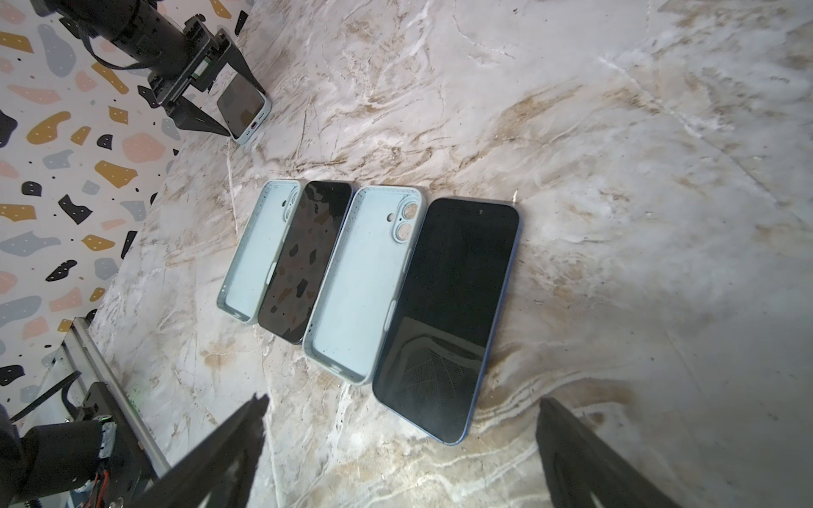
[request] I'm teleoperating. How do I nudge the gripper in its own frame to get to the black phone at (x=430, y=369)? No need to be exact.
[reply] Right by 2 cm, down by 6 cm and forward by 7 cm.
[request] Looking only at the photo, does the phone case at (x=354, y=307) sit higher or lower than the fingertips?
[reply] Higher.
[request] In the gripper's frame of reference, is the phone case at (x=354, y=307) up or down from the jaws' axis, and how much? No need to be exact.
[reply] Down by 6 cm.
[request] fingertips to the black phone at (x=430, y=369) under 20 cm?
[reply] Yes.
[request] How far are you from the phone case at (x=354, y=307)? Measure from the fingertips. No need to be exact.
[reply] About 15 cm.
